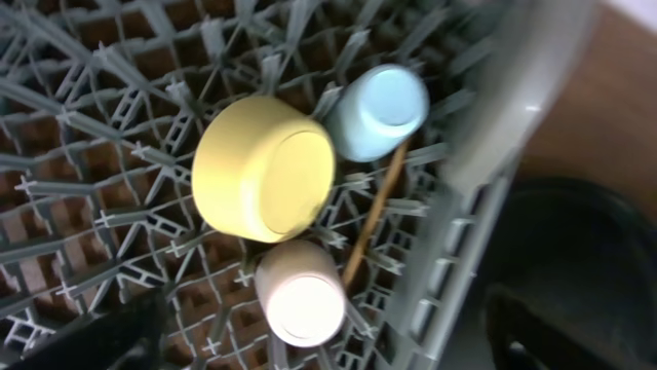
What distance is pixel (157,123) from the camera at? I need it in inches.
Pixel (157,123) has a depth from the camera of 12.1 inches.
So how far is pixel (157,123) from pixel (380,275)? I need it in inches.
The direct distance between pixel (157,123) and pixel (380,275) works out to 10.5 inches.
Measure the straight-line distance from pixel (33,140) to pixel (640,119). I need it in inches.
Measured point to point, pixel (33,140) and pixel (640,119) are 27.3 inches apart.
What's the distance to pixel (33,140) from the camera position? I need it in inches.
The camera is separated from pixel (33,140) by 11.7 inches.
